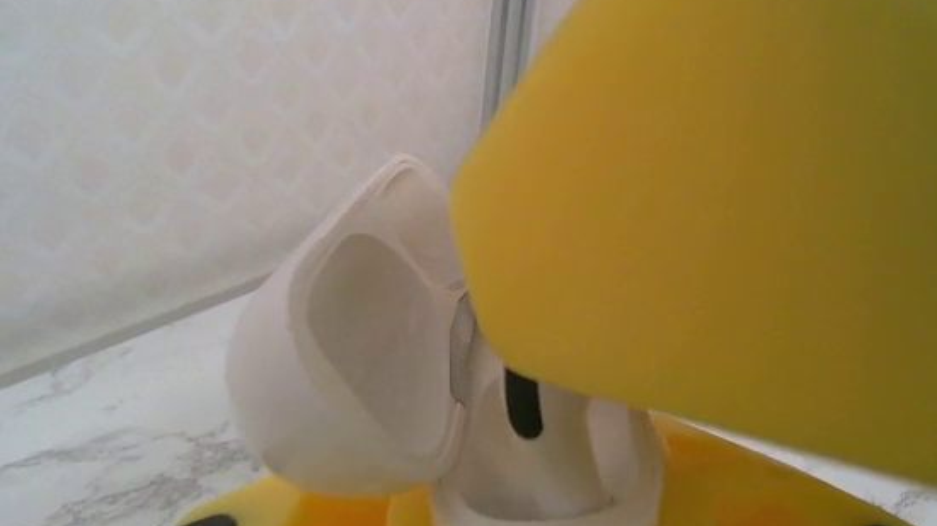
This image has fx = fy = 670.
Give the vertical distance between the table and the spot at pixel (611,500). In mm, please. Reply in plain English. It's 288 mm up.
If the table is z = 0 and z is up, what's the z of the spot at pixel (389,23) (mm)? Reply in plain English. Its height is 215 mm.
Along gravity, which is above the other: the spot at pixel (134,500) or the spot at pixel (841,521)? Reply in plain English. The spot at pixel (841,521) is higher.
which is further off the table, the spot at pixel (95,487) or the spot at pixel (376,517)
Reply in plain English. It's the spot at pixel (376,517).
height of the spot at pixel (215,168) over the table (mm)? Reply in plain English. It's 107 mm up.
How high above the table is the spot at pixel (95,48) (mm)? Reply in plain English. Its height is 212 mm.
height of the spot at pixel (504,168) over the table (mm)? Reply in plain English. Its height is 321 mm.
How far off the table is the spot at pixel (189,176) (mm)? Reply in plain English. It's 105 mm up.
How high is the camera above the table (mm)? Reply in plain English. It's 337 mm up.
